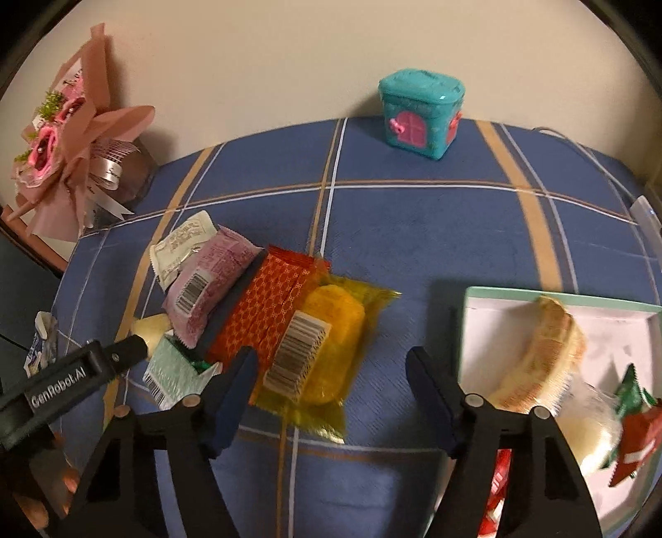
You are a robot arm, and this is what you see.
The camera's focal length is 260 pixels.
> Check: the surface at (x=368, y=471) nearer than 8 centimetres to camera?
no
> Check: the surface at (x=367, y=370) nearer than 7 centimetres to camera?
no
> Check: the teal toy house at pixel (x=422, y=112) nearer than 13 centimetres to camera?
no
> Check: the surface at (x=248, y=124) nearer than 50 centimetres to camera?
yes
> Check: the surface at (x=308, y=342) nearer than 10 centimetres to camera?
no
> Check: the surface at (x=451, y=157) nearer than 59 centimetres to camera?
yes
